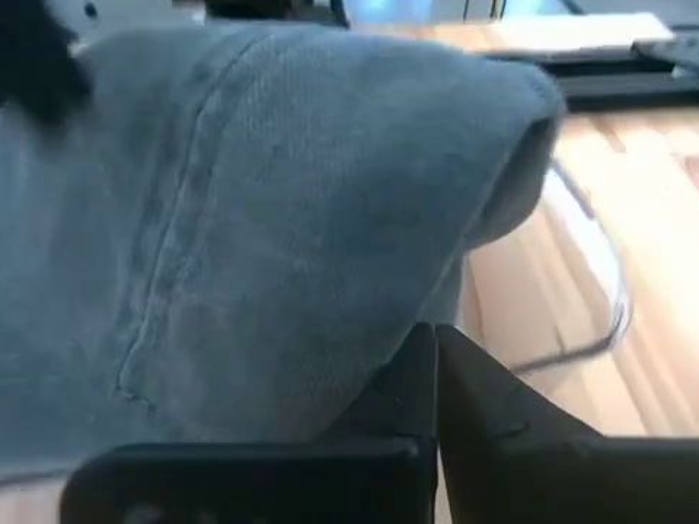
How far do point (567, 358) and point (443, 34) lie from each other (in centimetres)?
36.6

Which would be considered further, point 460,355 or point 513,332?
point 513,332

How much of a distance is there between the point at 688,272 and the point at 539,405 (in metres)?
0.26

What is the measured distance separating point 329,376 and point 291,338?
0.035 ft

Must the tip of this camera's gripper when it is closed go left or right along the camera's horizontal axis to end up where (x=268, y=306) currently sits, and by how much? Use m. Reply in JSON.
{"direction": "left", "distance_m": 0.035}

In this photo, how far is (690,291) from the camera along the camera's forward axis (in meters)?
0.25

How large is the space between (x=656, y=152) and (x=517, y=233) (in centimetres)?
14.6

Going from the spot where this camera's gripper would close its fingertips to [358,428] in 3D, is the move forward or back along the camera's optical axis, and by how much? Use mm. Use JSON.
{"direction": "back", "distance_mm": 47}

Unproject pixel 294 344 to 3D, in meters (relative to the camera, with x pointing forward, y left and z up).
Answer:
(0.094, 0.010, -0.016)

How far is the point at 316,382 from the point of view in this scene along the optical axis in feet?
0.31

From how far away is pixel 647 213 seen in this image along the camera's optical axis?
0.29m

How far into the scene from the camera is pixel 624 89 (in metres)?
0.36

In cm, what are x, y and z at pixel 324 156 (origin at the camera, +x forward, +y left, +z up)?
(9.0, 0.5, 2.0)

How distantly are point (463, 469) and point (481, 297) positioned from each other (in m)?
0.19

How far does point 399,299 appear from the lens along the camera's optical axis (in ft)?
0.30

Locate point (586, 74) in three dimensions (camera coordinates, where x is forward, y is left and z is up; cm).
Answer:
(39.7, -20.8, 16.4)

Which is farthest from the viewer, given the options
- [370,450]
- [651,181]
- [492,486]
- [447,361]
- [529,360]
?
[651,181]

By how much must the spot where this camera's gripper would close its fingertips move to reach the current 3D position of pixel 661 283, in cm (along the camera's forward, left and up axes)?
(14.6, -15.9, 0.7)

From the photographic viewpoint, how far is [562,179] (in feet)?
1.04

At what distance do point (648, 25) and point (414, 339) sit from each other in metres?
0.54

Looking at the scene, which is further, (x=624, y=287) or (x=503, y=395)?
(x=624, y=287)

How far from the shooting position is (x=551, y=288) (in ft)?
0.84

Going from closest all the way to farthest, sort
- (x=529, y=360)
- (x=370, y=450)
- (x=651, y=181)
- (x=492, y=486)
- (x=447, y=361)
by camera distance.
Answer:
(x=370, y=450) → (x=492, y=486) → (x=447, y=361) → (x=529, y=360) → (x=651, y=181)

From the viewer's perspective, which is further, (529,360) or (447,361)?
(529,360)

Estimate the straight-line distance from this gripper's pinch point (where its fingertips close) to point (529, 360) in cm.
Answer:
14.3

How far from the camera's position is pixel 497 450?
5.9 cm

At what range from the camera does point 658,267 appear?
26.2 cm
